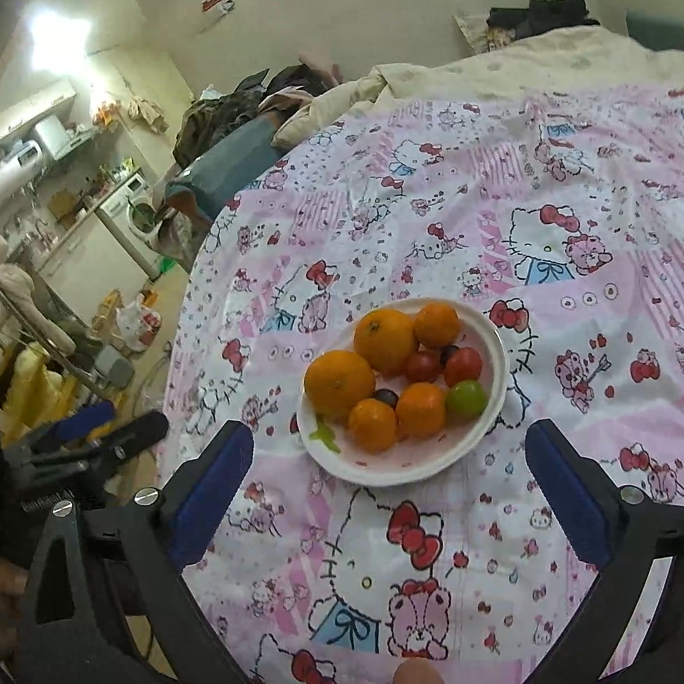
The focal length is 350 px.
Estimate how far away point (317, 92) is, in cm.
110.8
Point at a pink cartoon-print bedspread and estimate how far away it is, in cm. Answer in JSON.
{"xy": [656, 267], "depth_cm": 26.4}
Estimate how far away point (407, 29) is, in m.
1.13
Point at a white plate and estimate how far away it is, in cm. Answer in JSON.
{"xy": [487, 340], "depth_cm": 30.1}
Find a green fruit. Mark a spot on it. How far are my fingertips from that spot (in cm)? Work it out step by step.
Where the fingertips would meet: at (391, 423), depth ≈ 12.9 cm
Green fruit: at (465, 397), depth ≈ 25.9 cm
Ahead = object depth - fingertip depth = 25.9 - 12.9 = 13.0 cm
Right of the fingertips ≈ 5.8 cm
Down from the fingertips ≈ 1.8 cm
Straight-line distance = √(ahead² + right² + down²) = √(13.0² + 5.8² + 1.8²) = 14.3 cm
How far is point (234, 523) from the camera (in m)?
0.27
